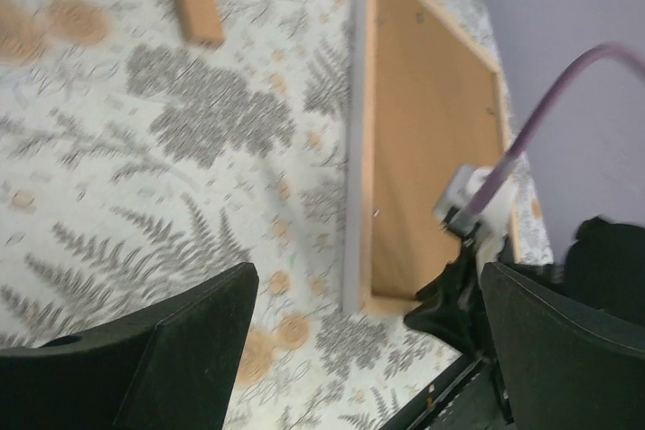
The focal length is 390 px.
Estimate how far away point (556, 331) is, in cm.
9.0
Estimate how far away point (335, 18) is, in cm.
41.4
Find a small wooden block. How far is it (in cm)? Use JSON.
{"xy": [198, 14], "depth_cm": 28.7}
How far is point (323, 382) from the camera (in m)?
0.314
